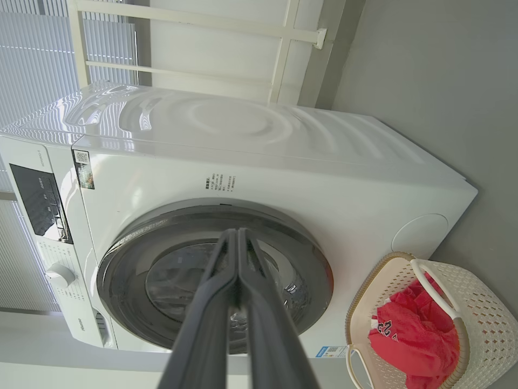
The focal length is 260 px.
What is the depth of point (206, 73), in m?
1.190
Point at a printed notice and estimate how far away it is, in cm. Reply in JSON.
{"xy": [220, 181], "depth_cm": 43.0}
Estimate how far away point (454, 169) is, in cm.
56.0
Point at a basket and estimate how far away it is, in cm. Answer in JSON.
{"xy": [489, 330], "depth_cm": 36.1}
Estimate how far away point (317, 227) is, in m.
0.469
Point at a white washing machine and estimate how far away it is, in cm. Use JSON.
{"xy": [149, 166], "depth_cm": 41.9}
